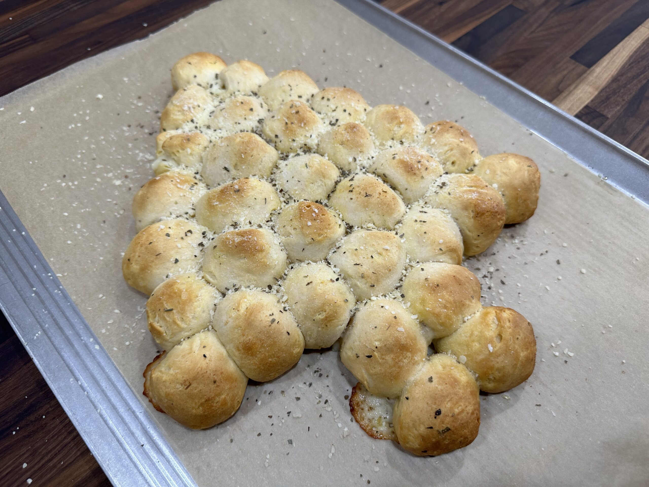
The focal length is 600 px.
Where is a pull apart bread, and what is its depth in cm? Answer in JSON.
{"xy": [323, 254], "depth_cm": 36.4}
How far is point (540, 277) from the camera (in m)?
0.41
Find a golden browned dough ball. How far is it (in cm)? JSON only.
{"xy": [196, 382], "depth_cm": 33.3}
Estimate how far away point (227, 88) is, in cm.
45.6
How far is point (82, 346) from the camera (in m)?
0.37
